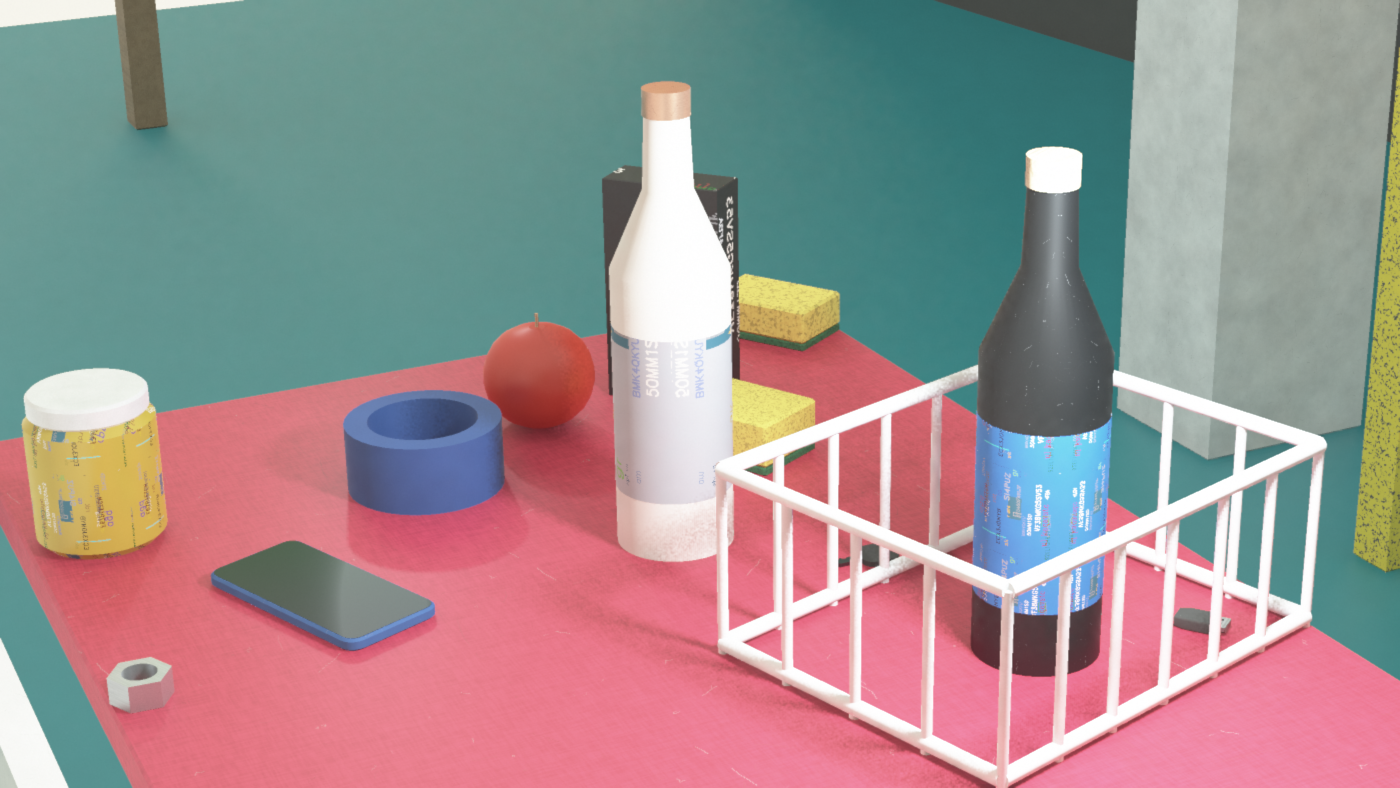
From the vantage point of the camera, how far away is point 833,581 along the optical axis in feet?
4.813

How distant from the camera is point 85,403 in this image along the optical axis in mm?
1525

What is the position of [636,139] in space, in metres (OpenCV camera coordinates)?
(-0.126, -0.503, 4.742)

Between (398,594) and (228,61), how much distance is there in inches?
162.30

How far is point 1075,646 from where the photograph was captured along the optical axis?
4.533 ft

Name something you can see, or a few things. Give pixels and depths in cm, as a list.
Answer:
- bottle (1043,433): 132.8 cm

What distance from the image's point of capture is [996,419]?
1341mm

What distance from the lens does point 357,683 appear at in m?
1.391

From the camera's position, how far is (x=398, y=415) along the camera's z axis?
1.675m

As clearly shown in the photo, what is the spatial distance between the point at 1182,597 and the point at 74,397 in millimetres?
710

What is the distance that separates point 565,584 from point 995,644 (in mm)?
283

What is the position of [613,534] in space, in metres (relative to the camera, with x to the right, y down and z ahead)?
(-0.057, 0.092, 1.576)

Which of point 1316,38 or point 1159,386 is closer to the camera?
point 1159,386

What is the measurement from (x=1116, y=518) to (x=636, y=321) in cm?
35.5

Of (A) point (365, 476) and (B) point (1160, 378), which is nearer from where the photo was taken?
(A) point (365, 476)

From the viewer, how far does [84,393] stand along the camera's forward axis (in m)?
1.542

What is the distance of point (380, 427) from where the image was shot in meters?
1.666
